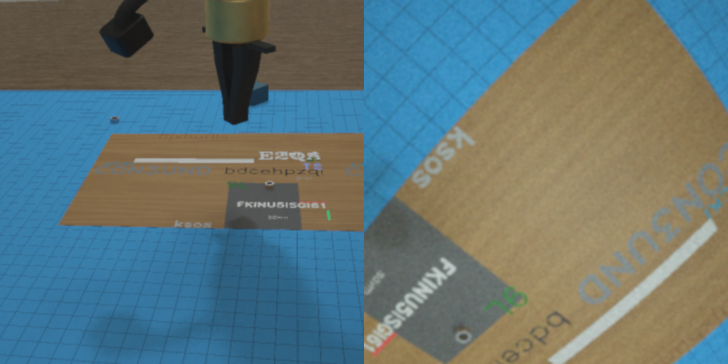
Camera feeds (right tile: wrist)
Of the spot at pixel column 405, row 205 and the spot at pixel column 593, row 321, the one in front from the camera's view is the spot at pixel column 405, row 205.
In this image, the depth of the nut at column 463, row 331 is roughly 21.8cm.
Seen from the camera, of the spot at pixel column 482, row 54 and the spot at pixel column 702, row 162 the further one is the spot at pixel column 702, row 162.
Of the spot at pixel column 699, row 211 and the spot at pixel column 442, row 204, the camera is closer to the spot at pixel column 442, row 204.
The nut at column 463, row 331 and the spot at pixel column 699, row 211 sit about 17.5cm from each other.
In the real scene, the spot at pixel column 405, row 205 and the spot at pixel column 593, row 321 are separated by 14.7cm, point to point.
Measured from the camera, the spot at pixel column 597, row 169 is 21.0cm away.
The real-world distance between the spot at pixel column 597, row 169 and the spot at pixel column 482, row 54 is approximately 8.9cm.
